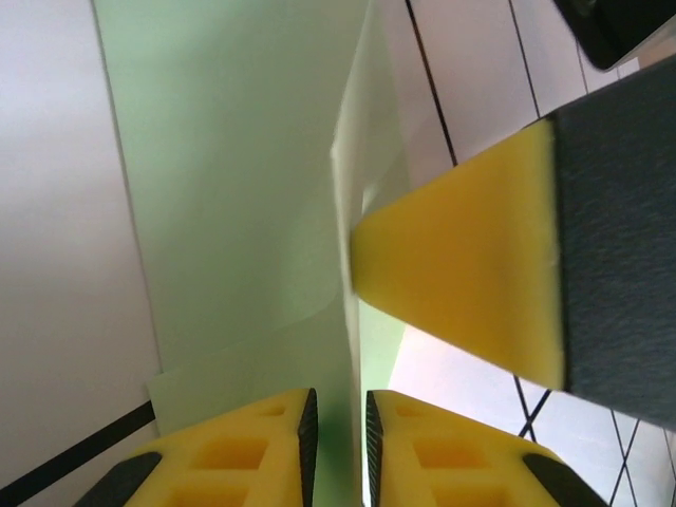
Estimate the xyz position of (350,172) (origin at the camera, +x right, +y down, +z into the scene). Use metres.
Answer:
(0.004, -0.025, 0.127)

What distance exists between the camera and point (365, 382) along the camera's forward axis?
12.5 centimetres

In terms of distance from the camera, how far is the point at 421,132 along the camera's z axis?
0.516 ft

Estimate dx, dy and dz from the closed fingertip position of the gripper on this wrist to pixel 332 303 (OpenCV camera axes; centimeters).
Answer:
(-0.2, -2.1, 1.9)

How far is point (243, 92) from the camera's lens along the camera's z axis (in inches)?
4.20

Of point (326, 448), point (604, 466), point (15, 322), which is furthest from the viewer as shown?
point (604, 466)

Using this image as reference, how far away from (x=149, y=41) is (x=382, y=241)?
68 millimetres

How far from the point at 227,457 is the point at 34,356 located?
3.8 centimetres

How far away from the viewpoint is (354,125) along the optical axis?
132mm

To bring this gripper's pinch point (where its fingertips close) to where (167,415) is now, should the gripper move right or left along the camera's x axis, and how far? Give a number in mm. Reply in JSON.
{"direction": "left", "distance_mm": 37}

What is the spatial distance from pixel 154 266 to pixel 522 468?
0.251 feet

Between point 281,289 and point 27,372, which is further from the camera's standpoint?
point 281,289

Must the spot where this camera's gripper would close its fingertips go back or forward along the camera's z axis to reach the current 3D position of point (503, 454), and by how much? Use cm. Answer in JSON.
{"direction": "back", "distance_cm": 3.0}

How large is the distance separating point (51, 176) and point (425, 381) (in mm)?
121

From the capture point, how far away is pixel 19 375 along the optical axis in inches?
2.80

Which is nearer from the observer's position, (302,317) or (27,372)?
(27,372)

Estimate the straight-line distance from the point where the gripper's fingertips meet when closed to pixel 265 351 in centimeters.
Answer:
2.3

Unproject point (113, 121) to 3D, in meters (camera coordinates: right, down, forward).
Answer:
(-0.046, -0.028, 0.085)

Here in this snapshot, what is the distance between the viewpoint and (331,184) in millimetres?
121

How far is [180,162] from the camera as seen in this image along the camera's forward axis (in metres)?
0.094

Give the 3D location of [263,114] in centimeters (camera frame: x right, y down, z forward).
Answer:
(-1.9, -3.7, 11.0)

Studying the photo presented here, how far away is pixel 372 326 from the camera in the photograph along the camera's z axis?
12.9 centimetres

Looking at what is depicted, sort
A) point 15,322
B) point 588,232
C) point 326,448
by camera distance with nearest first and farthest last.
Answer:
point 588,232 → point 15,322 → point 326,448

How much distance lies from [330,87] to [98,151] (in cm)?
7.1

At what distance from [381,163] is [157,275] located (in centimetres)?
8.2

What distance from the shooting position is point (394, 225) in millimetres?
76
